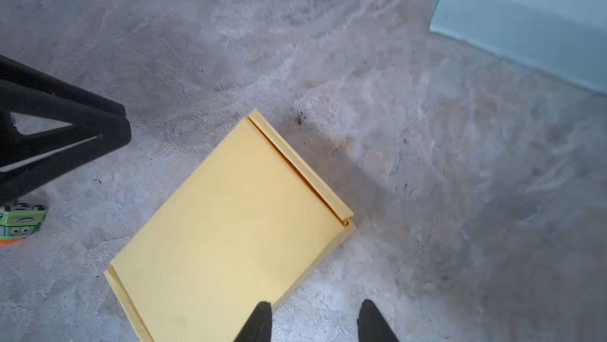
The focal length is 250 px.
Measured left/right from the fingertips, the yellow box located at (x=246, y=228) sits 1.6 inches left.
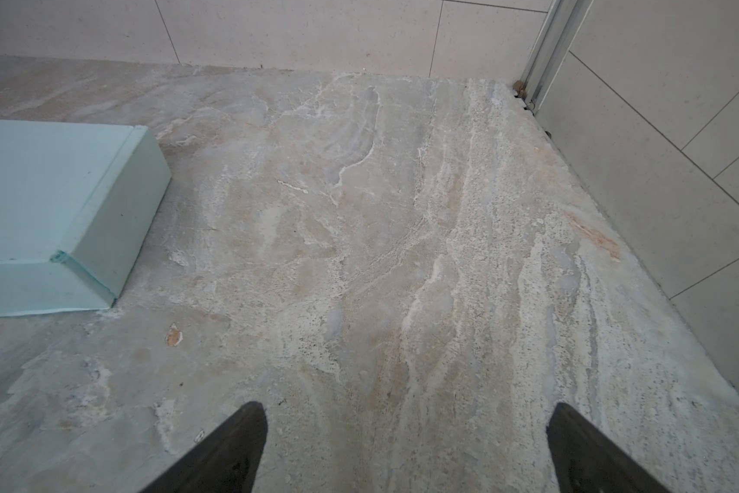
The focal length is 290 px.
Measured left/right from the fingertips, the light blue box located at (x=85, y=177) sits 6.9 inches left.
